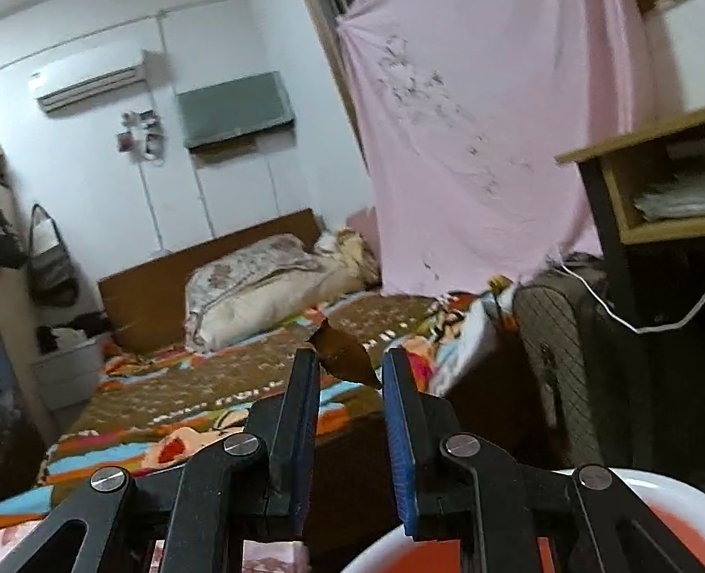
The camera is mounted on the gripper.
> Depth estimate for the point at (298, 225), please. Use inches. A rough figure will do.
It's about 107 in away.
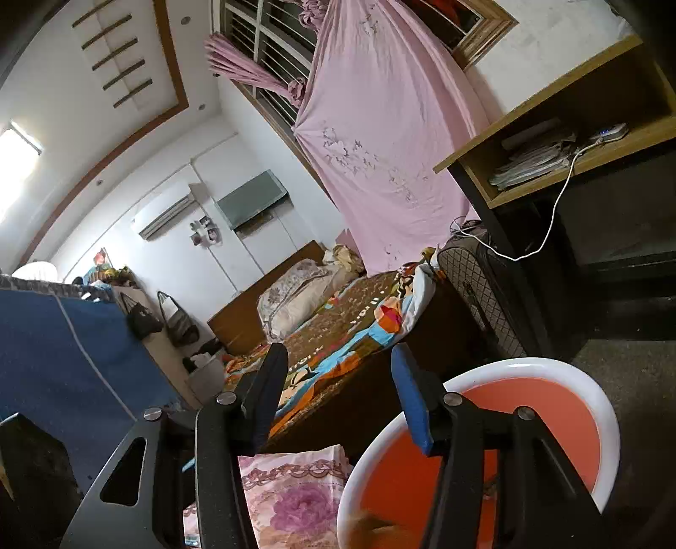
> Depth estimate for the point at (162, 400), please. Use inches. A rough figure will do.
It's about 53 in away.
